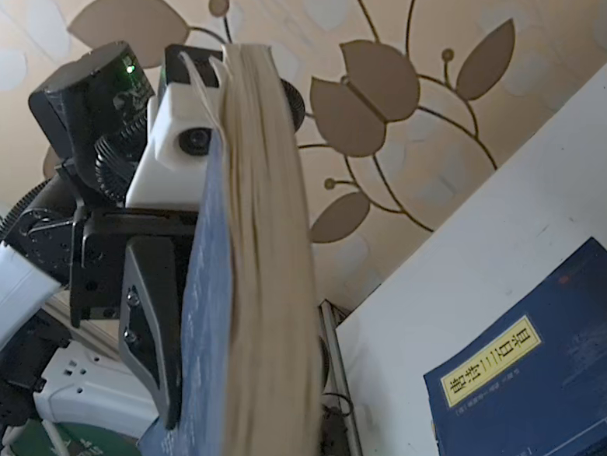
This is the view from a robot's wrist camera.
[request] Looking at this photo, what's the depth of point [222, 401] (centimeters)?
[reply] 7.2
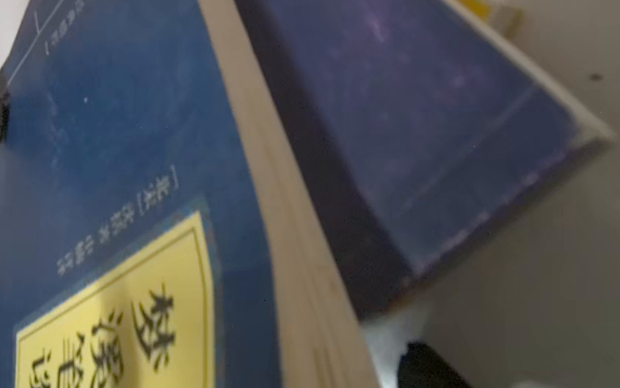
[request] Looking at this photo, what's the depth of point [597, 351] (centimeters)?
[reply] 10.1
